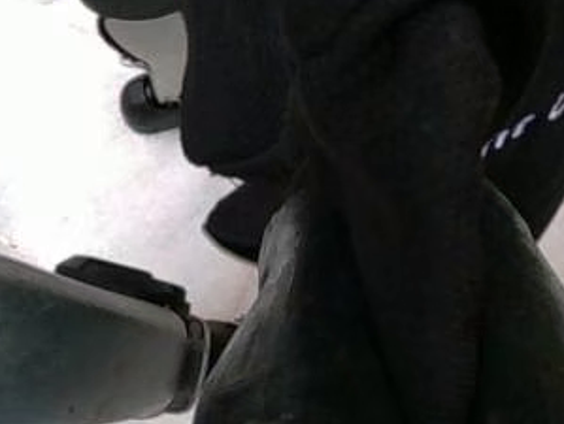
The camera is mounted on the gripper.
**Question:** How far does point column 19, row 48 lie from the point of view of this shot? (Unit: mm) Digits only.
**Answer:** 882

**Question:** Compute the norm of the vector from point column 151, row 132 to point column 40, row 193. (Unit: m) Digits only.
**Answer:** 0.137

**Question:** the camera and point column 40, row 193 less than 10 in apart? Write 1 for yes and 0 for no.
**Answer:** 0

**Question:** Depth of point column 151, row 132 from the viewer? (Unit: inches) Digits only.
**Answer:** 32.6

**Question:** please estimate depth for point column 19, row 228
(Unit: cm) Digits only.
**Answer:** 82.7

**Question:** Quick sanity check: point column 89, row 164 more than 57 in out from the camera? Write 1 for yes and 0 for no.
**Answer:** 0

